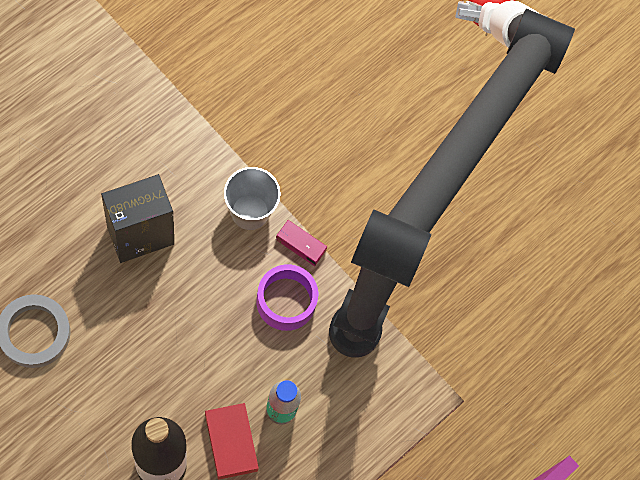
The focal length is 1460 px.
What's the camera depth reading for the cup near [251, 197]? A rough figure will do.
Approx. 2.3 m.
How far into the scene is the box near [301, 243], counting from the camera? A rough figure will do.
Approx. 2.3 m.
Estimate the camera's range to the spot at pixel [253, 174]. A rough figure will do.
Approx. 2.3 m.
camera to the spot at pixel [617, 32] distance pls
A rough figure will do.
Approx. 3.4 m.
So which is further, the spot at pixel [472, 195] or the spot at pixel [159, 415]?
The spot at pixel [472, 195].
